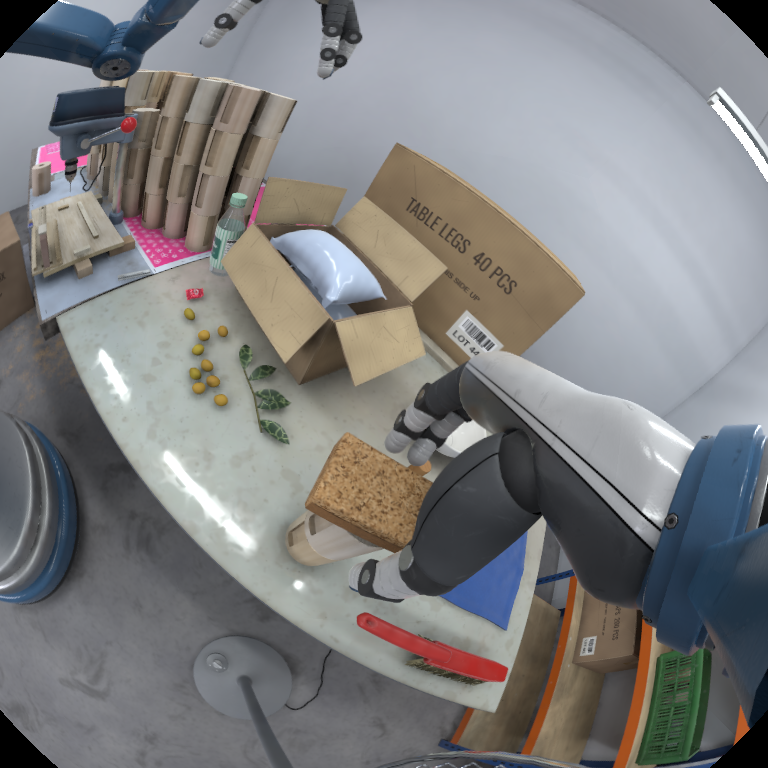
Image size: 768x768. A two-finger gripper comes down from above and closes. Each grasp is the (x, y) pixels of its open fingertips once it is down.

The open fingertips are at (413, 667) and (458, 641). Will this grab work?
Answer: Yes

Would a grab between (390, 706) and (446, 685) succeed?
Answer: No

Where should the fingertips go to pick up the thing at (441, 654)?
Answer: [[425, 672], [440, 636]]

